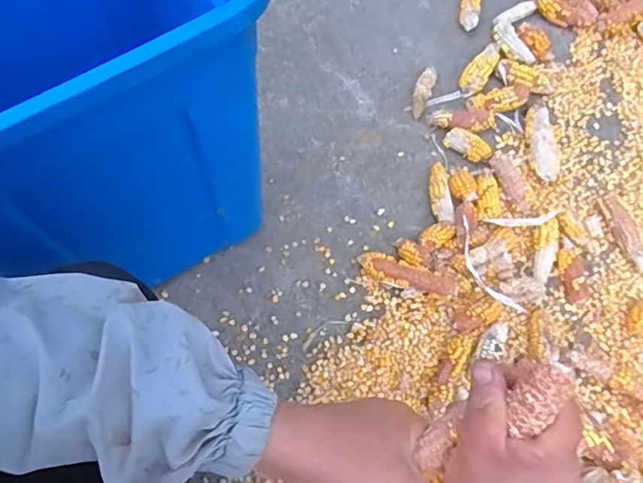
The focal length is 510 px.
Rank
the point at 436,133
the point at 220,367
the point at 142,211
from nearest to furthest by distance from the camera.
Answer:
the point at 220,367 → the point at 142,211 → the point at 436,133

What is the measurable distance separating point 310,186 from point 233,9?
473 millimetres

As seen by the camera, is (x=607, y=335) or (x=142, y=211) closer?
(x=142, y=211)

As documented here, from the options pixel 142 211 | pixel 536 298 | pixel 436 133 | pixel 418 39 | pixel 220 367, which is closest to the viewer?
pixel 220 367

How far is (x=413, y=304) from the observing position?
29.96 inches

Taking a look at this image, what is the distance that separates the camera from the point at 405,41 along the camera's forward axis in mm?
981

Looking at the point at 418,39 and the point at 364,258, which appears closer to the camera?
the point at 364,258

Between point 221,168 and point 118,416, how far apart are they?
356 millimetres

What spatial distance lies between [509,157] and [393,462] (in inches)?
26.80

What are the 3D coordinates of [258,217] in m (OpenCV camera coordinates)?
(-0.092, -0.034, 0.739)

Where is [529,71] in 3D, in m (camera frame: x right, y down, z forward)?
(0.360, -0.294, 0.934)

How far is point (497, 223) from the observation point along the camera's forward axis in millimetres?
796

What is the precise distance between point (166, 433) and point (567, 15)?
3.406 ft

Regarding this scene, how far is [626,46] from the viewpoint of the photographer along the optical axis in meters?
0.978

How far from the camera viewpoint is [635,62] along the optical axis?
3.177 feet

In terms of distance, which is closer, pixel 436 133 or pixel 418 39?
pixel 436 133

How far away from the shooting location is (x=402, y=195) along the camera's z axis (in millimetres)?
840

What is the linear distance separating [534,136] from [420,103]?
7.57 inches

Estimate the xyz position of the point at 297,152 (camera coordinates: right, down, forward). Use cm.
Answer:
(-4.1, -14.6, 86.1)

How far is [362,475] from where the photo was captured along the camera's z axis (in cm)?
28.8

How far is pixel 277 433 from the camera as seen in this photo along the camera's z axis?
0.285 m

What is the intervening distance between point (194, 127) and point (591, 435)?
596 millimetres

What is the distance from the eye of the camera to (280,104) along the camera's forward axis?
0.894 meters
